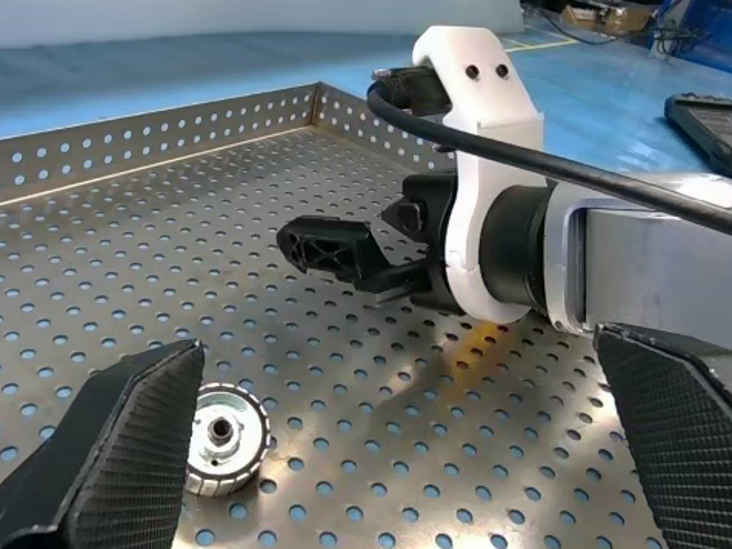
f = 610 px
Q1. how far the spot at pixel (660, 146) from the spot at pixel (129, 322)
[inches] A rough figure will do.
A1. Approximately 25 inches.

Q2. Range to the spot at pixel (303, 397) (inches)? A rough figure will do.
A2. Approximately 10 inches.

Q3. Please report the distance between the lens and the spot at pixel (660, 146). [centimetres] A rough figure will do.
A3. Approximately 70 centimetres.

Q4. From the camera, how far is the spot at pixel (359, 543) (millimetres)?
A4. Approximately 207 millimetres.

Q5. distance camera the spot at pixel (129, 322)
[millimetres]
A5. Approximately 277 millimetres.

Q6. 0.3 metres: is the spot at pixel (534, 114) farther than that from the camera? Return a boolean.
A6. False

